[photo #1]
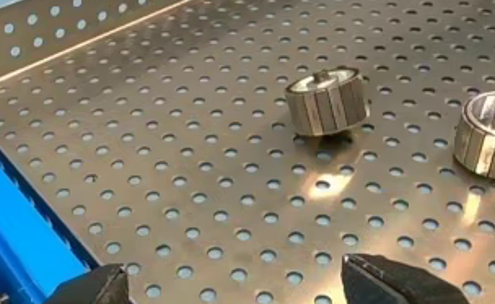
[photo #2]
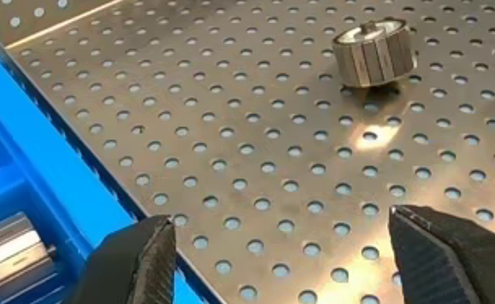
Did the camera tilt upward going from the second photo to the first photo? Yes
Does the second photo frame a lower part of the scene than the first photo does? Yes
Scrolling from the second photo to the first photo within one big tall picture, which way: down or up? Up
